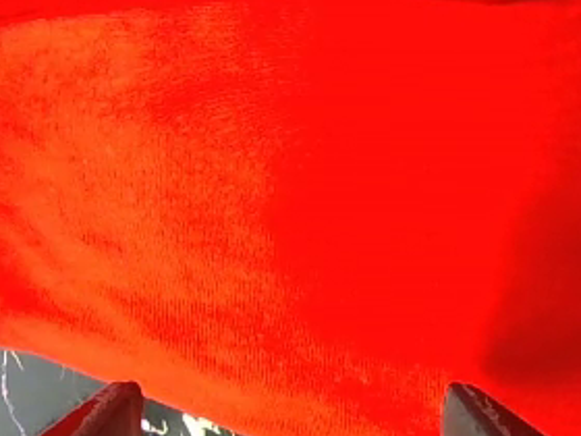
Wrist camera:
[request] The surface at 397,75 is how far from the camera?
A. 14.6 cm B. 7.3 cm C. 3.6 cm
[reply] A.
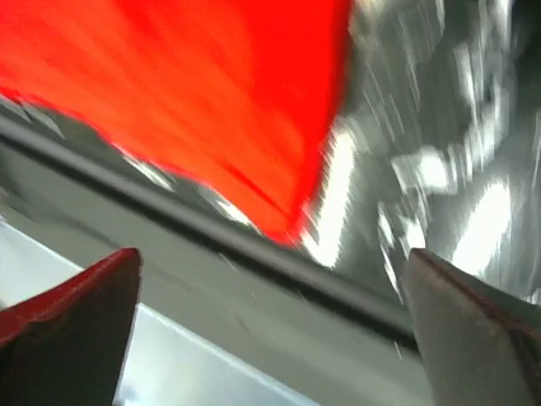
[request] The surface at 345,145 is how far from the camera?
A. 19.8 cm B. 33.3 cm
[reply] A.
